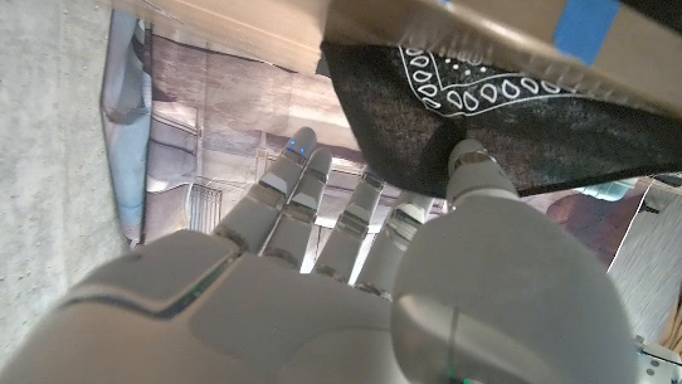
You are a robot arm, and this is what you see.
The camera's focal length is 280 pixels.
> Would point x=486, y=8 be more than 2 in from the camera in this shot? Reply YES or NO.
YES
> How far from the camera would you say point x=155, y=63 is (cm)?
72.3 cm
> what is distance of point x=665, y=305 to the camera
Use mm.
1557 mm
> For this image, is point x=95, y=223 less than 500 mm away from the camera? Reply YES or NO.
NO
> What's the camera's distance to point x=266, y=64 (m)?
0.777 m
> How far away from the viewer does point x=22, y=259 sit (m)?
0.524 m
